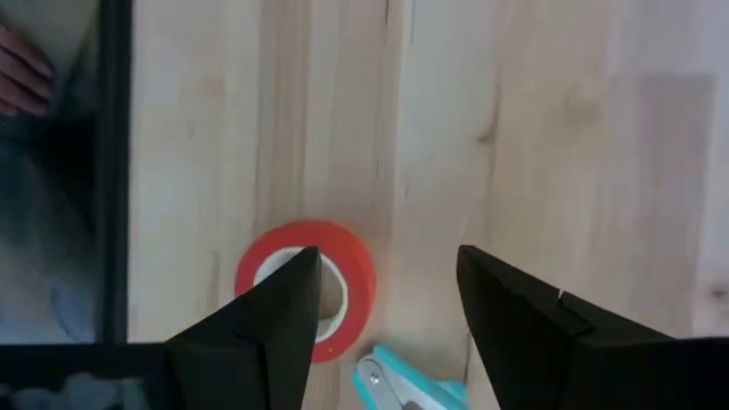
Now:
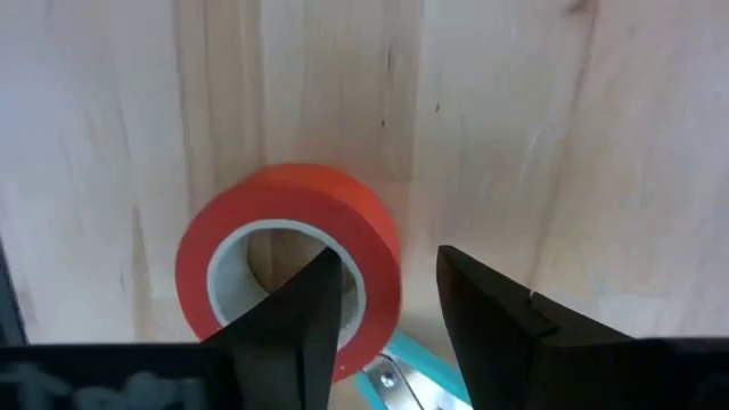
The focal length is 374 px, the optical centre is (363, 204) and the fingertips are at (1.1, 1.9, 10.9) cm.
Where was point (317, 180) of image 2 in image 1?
[332, 229]
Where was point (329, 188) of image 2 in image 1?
[339, 234]
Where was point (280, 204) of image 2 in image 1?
[305, 237]
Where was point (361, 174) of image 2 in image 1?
[358, 233]
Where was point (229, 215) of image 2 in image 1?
[273, 243]
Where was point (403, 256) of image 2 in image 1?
[381, 287]
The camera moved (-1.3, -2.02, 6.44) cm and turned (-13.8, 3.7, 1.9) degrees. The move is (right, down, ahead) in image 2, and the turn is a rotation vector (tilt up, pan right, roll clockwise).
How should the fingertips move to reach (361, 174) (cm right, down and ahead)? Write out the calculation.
Match in image 1: (358, 233)
Lens distortion: small
Without the rotation = (358, 233) rotated by (13.8, -3.7, -1.9) degrees = (333, 143)
Shift in y = 143 - 174 = -31 px
Pixels from centre = 143 - 204 = -61 px
Depth = (focal length * move down - pixels from centre * move ahead) / shift = (374 * (-2.02) - (-61) * 6.44) / (-31) = (-755.48 - (-392.84)) / (-31) = -362.64 / (-31) = 11.7 cm
Right of the camera = (x - centre x) * depth / focal length = (361 - 363) * 11.7 / 374 = -0.1 cm
Down from the camera = (y - centre y) * depth / focal length = (174 - 204) * 11.7 / 374 = -0.9 cm
Offset = (right, down, depth) - fingertips = (-0.1, -0.9, 11.7) - (1.1, 1.9, 10.9) = (-1.2, -2.8, 0.8) cm
Between the fingers? no
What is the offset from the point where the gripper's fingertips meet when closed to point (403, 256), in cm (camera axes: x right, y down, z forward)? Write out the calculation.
Match in image 1: (381, 287)
Lens distortion: small
Without the rotation = (381, 287) rotated by (13.8, -3.7, -1.9) degrees = (358, 195)
Shift in y = 195 - 256 = -61 px
Pixels from centre = 195 - 204 = -9 px
Depth = (focal length * move down - pixels from centre * move ahead) / shift = (374 * (-2.02) - (-9) * 6.44) / (-61) = (-755.48 - (-57.96)) / (-61) = -697.52 / (-61) = 11.4 cm
Right of the camera = (x - centre x) * depth / focal length = (403 - 363) * 11.4 / 374 = 1.2 cm
Down from the camera = (y - centre y) * depth / focal length = (256 - 204) * 11.4 / 374 = 1.6 cm
Offset = (right, down, depth) - fingertips = (1.2, 1.6, 11.4) - (1.1, 1.9, 10.9) = (0.1, -0.3, 0.5) cm
Between the fingers? maybe
